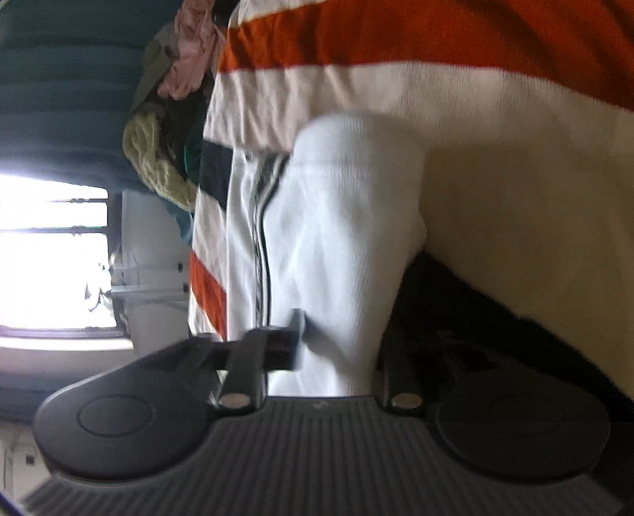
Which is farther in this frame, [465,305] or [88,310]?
[88,310]

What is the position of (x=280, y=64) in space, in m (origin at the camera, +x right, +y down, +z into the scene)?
(-0.047, -0.204, 0.283)

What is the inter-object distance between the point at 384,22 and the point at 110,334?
213.2 cm

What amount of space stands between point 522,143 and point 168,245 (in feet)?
5.50

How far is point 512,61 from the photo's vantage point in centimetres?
10.3

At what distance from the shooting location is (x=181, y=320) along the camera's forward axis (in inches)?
65.33

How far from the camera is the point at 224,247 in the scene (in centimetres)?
41.4

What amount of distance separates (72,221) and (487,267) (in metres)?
1.91

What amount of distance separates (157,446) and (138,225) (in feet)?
5.43

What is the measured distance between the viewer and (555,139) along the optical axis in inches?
3.76

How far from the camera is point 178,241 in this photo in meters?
1.50

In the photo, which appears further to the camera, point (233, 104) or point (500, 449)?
point (233, 104)

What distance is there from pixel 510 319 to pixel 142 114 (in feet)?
4.54

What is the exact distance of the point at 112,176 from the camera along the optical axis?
1131mm

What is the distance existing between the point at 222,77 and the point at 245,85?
9.4 cm

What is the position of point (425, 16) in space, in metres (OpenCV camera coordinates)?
(0.068, -0.151, 0.141)

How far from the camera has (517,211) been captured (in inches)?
4.51

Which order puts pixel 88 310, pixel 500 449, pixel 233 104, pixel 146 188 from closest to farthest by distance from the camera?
pixel 500 449
pixel 233 104
pixel 88 310
pixel 146 188

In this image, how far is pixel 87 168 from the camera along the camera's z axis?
1.04 metres

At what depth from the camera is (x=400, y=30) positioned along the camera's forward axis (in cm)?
15.9

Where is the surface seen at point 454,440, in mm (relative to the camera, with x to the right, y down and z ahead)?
(24, 36, 42)

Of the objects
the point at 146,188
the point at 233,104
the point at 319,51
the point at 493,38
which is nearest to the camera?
the point at 493,38
